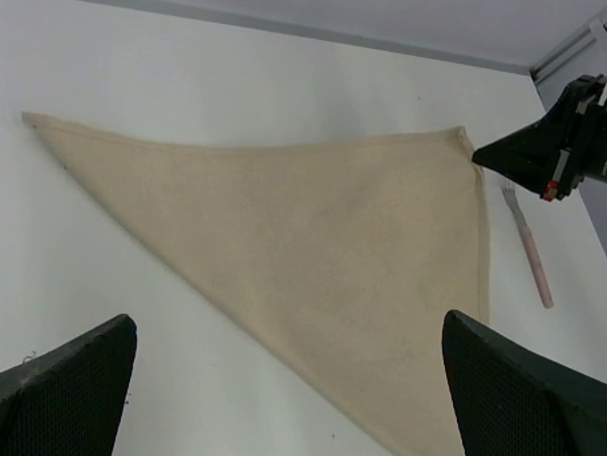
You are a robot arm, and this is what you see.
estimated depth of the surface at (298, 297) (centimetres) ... 53.9
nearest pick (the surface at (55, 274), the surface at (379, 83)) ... surface at (55, 274)
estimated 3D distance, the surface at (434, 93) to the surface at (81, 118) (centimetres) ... 50.7
